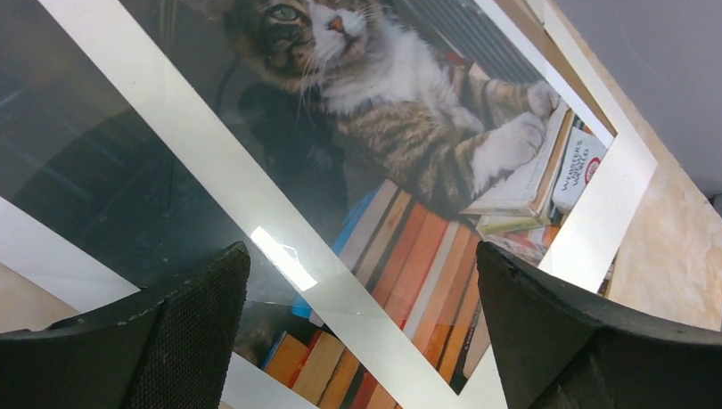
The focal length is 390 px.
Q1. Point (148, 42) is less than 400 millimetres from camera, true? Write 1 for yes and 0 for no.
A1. 1

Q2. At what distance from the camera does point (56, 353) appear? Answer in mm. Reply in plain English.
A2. Close to 57 millimetres.

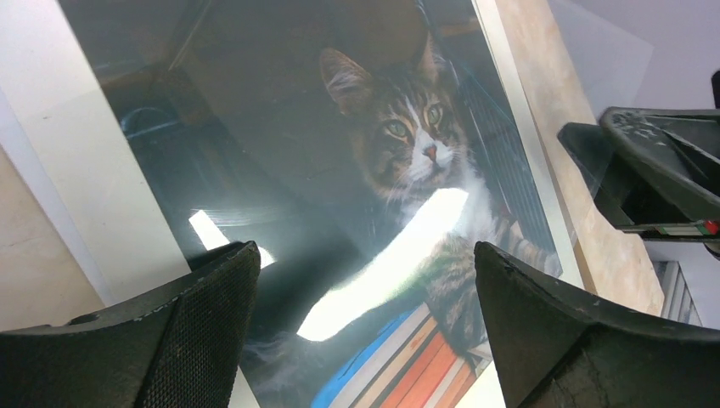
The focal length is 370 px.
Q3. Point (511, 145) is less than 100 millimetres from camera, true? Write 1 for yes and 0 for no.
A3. 0

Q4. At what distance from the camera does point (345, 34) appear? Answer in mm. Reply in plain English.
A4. Close to 196 millimetres.

